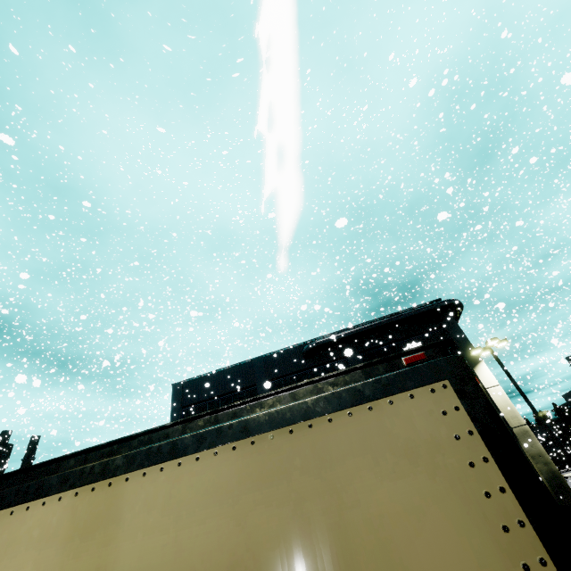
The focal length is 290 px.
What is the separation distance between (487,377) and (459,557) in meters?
23.4

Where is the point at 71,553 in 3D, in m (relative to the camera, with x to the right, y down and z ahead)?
(-1.22, 1.53, 1.63)

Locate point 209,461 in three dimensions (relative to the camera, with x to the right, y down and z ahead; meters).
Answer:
(-0.46, 1.05, 1.71)

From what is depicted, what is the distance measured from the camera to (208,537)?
4.90 ft

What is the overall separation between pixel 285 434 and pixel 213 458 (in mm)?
459

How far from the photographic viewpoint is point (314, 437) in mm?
1627

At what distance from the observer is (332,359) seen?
78.0 ft

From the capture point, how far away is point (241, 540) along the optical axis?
1.45 meters

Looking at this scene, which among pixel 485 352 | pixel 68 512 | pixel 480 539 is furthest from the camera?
pixel 485 352

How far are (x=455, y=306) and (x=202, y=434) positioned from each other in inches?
978

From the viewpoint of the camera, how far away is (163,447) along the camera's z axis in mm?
1820

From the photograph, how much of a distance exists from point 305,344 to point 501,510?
79.9ft

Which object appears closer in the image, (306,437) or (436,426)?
(436,426)

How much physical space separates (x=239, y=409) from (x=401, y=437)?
984 millimetres

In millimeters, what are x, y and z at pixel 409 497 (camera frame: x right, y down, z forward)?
(595, 1013, 1365)

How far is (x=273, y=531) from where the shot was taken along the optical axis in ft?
4.70

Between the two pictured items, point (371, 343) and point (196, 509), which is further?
point (371, 343)

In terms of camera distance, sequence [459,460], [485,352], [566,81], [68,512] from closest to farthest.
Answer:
1. [459,460]
2. [68,512]
3. [566,81]
4. [485,352]

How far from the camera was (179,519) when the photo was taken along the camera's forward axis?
1.58 metres

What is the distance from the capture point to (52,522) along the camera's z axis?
175 cm

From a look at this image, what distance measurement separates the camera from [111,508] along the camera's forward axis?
1709 mm

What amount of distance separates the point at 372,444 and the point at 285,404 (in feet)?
1.83

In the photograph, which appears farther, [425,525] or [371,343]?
[371,343]
